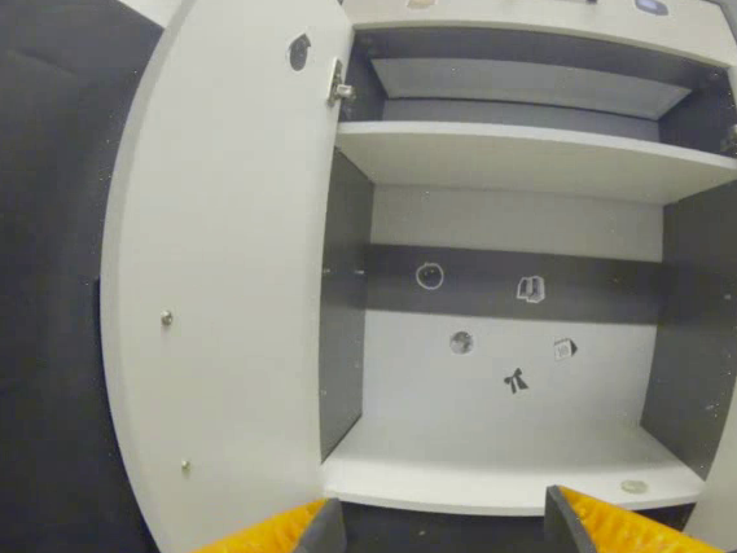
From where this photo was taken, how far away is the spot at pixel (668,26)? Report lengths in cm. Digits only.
34.5

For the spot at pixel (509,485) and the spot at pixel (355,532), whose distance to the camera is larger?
spot at pixel (355,532)

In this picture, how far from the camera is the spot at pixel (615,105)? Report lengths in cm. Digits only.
58.0

